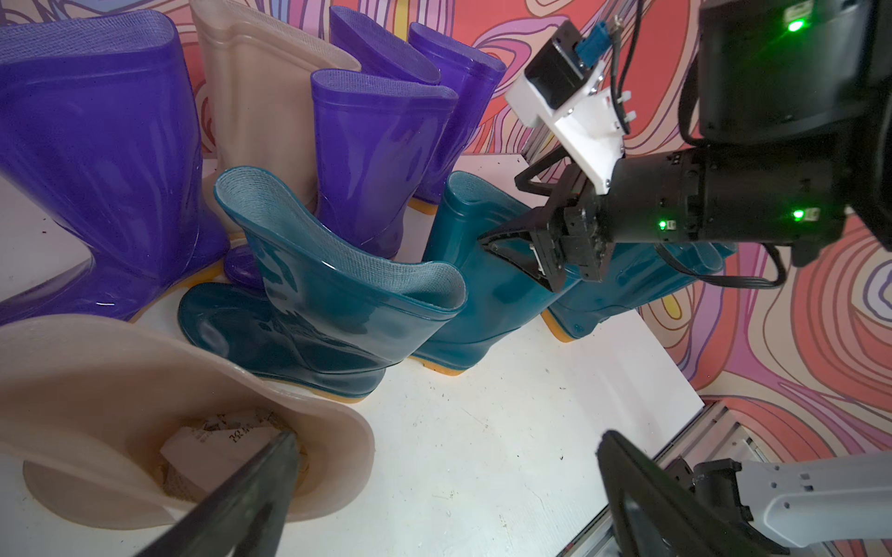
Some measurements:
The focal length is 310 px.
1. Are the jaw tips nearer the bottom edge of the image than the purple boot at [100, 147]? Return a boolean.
True.
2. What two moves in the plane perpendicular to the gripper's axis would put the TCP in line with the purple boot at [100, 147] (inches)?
Move 10.4 in to the left and 2.4 in up.
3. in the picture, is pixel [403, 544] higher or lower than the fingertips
Pixel [403, 544] is lower in the picture.
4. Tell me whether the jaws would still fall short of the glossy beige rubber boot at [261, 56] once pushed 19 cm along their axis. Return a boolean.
true
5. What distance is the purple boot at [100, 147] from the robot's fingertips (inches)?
Distance is 13.0 in.
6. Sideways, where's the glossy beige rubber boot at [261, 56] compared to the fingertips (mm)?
That's 187 mm to the left.
